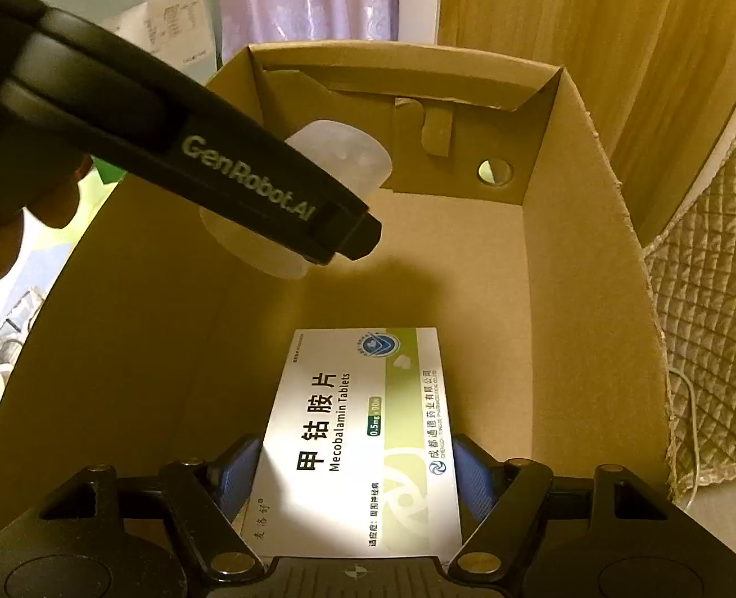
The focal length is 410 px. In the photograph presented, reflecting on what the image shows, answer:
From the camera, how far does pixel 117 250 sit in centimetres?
14.8

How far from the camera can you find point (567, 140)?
0.640ft

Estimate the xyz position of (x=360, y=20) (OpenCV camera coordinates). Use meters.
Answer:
(-0.012, -0.853, 1.089)

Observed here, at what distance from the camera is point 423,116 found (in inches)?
9.41

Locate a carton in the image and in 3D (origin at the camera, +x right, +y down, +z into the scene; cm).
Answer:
[357, 436], at (-0.3, 4.2, 12.6)

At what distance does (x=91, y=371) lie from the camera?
0.14m

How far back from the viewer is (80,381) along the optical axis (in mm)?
130

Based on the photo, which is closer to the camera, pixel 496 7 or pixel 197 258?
pixel 197 258

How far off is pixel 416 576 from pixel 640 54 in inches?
23.30

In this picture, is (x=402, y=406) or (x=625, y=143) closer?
(x=402, y=406)

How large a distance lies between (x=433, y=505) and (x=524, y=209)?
0.756 feet

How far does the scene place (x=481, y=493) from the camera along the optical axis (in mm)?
98

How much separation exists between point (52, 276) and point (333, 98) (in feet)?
0.89

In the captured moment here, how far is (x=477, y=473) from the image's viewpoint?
10.3 centimetres

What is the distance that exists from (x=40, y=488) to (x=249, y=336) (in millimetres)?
141

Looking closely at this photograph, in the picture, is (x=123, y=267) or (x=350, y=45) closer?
(x=123, y=267)

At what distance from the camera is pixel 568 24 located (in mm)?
371

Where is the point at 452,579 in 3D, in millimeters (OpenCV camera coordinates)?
(13, 41, 52)
